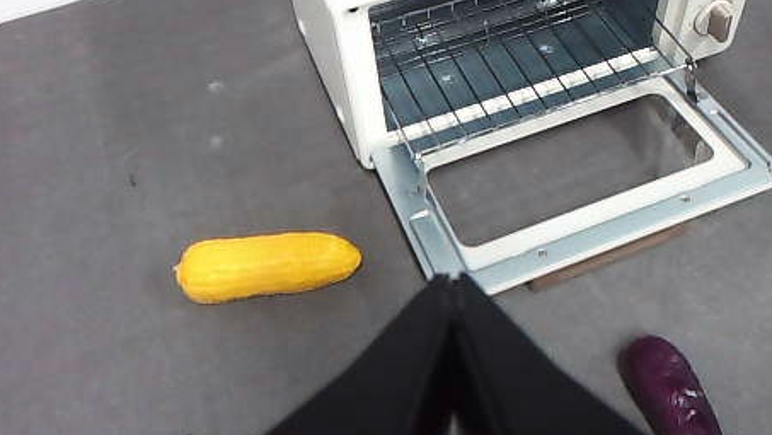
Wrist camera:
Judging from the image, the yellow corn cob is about 0.134 metres long.
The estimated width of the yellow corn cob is 0.042 metres.
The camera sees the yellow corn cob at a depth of 0.574 metres.
